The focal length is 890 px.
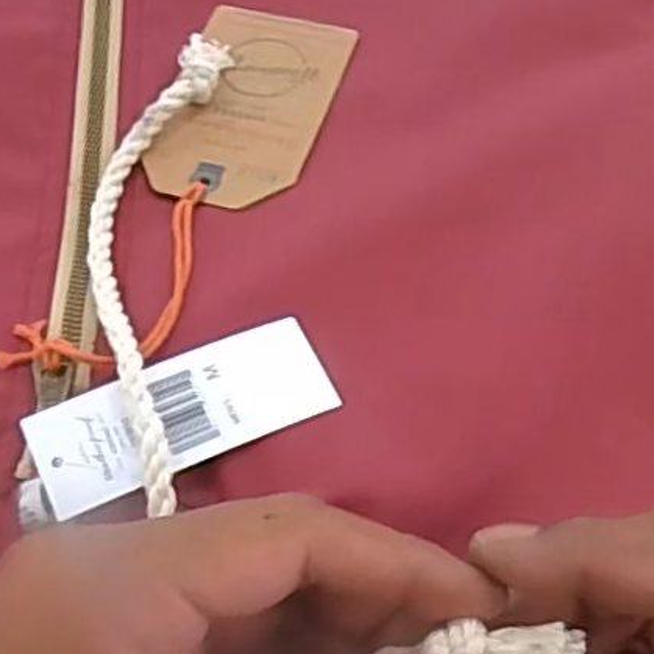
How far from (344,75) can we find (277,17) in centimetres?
4.2

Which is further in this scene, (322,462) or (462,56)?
(462,56)

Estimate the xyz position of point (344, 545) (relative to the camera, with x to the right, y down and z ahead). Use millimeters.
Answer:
(3, 41, 165)

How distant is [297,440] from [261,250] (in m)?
0.069

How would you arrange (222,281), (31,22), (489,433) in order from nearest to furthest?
(489,433), (222,281), (31,22)

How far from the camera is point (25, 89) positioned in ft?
1.069

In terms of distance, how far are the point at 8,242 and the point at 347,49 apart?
14.7cm

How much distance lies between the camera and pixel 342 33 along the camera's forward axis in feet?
1.148

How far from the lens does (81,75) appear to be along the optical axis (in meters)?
0.334

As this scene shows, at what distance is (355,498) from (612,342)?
0.271 ft

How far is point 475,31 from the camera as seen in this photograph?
331 mm

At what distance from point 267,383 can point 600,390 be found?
91mm

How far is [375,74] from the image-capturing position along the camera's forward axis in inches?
13.09

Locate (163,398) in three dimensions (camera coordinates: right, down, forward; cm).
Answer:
(-4.5, 2.0, 24.2)

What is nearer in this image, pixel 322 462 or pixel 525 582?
pixel 525 582

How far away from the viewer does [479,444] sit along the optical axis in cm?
23.9

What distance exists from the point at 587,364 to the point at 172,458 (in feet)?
0.376

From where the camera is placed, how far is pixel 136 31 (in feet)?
1.142

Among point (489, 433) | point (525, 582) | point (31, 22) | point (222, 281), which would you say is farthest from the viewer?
point (31, 22)

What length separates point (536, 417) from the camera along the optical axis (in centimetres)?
23.9

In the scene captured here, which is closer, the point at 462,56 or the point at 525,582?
the point at 525,582

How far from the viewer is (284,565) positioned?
0.159m

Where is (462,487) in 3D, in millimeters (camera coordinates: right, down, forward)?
(36, 43, 234)
